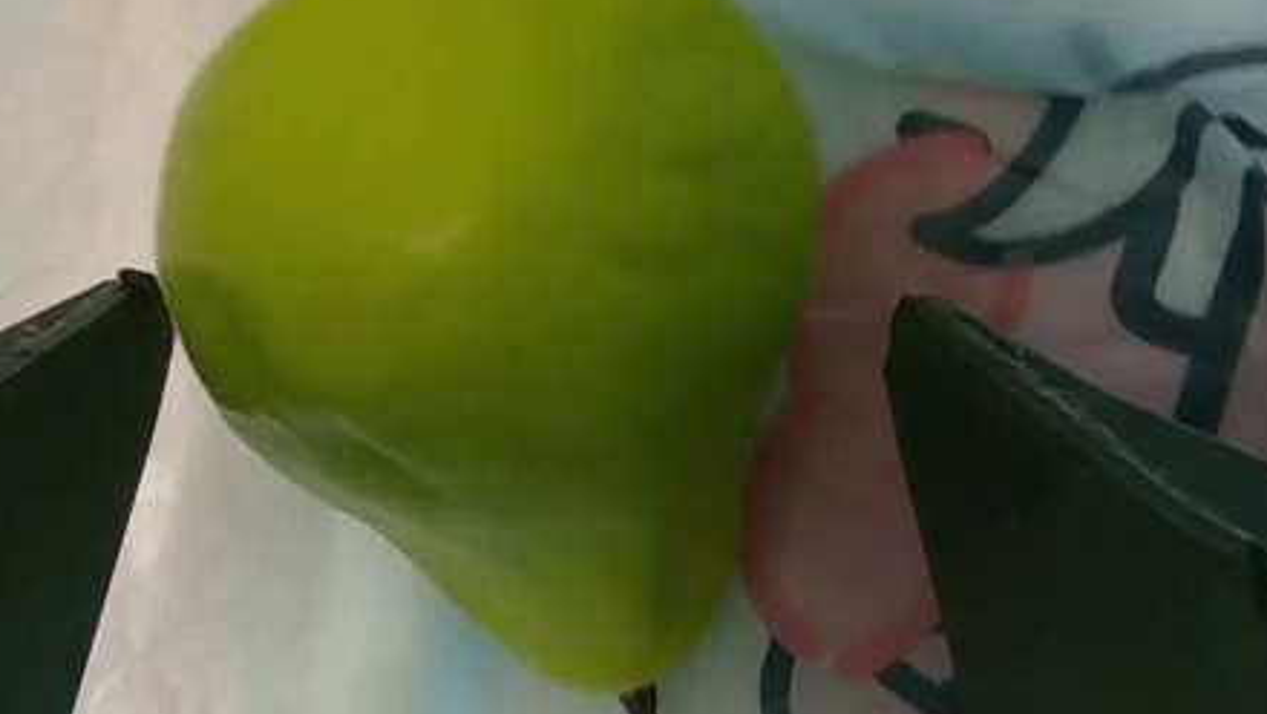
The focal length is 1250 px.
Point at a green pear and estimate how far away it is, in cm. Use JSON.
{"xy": [493, 197], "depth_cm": 11.0}
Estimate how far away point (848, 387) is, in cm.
15.4
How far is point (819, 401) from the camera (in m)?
0.155
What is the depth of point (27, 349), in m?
0.118
